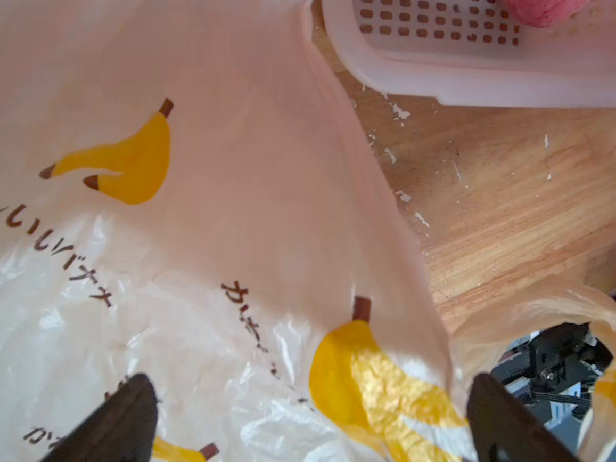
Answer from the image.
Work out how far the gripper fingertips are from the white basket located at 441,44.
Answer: 10.4 in
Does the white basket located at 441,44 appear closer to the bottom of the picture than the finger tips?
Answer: no
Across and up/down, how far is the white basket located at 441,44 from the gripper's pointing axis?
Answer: right 4.0 in; up 2.2 in
